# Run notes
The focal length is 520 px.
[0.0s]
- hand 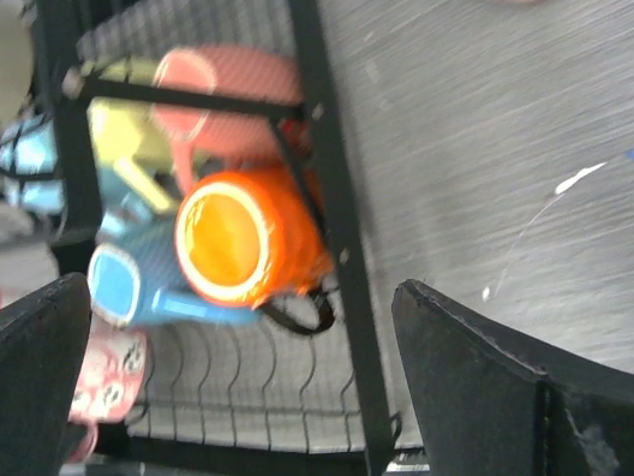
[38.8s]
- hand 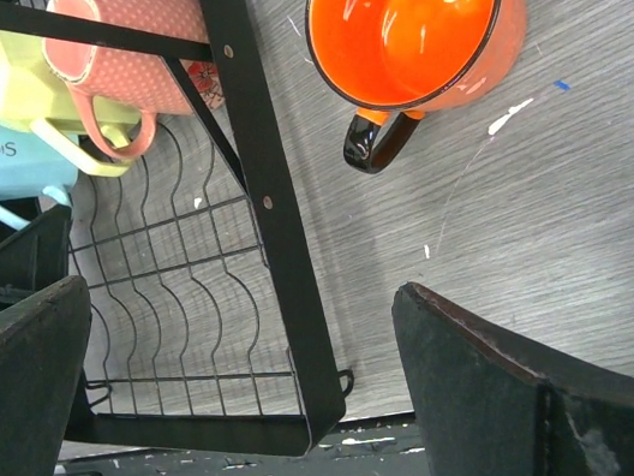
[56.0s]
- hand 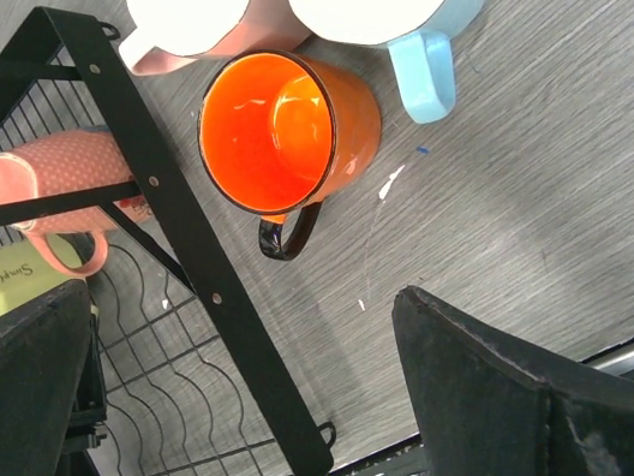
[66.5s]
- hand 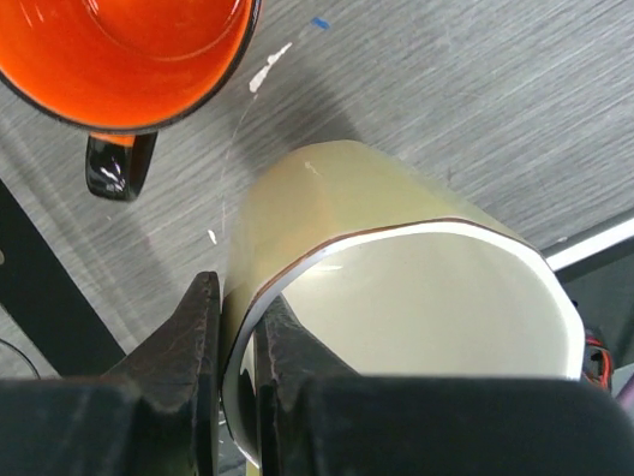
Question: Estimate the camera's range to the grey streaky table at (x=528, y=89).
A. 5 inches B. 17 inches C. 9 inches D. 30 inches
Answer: C

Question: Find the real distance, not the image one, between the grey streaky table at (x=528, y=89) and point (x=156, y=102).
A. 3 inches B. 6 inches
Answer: B

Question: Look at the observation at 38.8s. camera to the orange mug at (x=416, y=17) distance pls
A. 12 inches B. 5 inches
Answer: A

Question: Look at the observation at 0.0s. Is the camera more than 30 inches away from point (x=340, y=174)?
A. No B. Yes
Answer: A

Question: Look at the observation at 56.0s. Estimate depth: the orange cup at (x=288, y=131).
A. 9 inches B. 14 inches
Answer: B

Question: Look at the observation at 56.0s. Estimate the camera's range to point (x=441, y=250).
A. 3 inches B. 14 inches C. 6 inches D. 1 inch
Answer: B

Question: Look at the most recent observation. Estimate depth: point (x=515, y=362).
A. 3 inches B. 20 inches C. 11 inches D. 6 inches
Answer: D

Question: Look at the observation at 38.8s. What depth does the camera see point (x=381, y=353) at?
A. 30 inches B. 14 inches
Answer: B

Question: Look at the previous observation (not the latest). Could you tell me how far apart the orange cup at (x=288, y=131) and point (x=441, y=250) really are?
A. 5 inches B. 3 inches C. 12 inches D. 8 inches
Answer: A

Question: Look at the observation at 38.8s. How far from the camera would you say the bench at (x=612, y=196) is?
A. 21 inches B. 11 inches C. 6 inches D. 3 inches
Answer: B

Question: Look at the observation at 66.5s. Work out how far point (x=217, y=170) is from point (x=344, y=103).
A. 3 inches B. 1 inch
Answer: A

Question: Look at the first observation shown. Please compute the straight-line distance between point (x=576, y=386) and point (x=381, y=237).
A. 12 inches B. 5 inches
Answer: A

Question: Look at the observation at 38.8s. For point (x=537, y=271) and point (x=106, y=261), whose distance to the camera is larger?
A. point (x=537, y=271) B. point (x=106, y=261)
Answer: B

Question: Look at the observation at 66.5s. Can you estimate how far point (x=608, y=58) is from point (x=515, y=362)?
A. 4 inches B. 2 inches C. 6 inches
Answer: C

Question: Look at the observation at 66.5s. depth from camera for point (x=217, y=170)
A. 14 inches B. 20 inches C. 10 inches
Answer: C

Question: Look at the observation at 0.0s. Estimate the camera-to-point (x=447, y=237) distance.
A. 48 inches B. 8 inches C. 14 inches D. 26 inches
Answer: C

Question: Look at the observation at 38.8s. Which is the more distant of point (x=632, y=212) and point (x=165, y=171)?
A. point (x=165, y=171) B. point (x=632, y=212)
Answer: A

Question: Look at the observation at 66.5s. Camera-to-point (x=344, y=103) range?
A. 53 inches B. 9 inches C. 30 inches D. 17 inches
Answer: B

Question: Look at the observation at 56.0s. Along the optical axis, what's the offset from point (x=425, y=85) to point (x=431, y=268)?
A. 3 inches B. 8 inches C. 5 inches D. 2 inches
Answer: C

